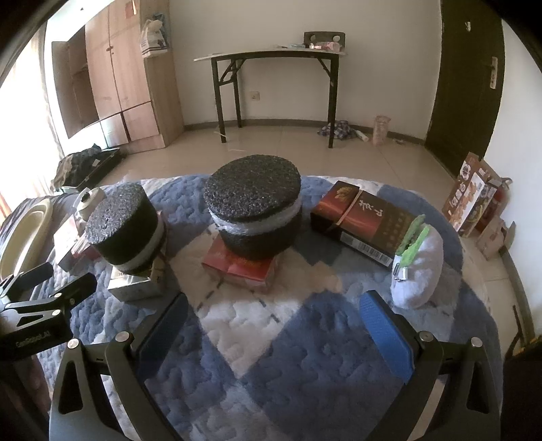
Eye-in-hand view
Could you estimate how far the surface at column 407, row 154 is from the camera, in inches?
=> Looks like 53 inches.
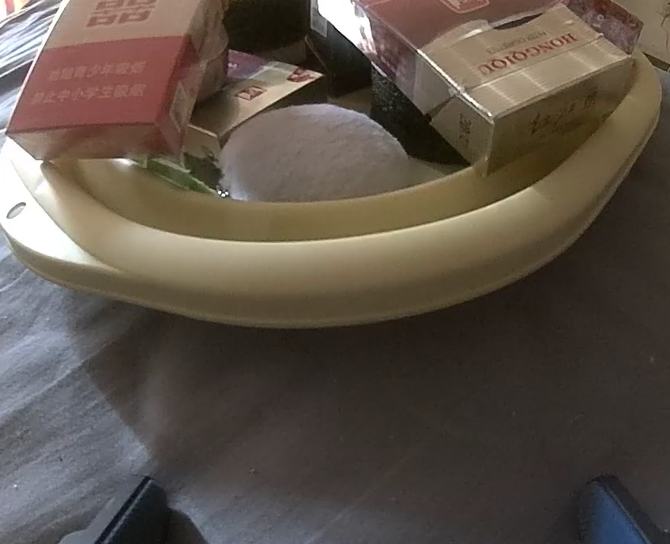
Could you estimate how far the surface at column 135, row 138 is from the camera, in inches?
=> Looks like 5 inches.
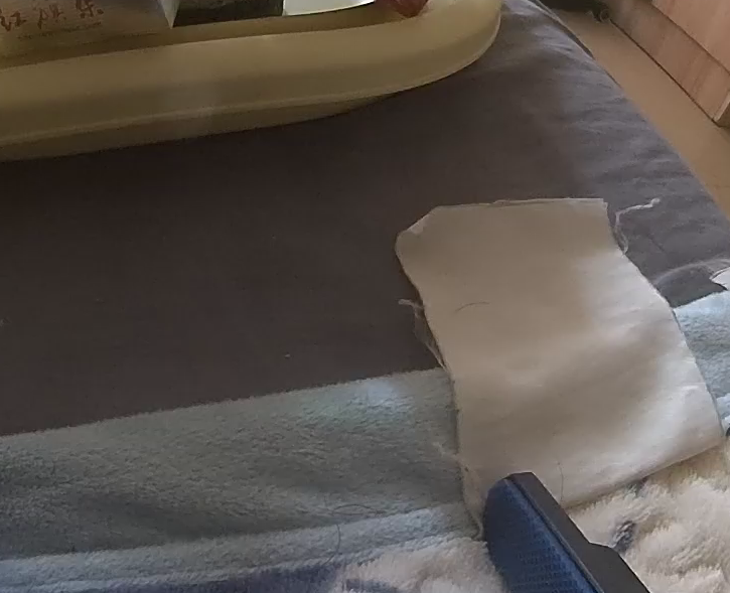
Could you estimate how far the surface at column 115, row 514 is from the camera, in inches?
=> Looks like 4 inches.
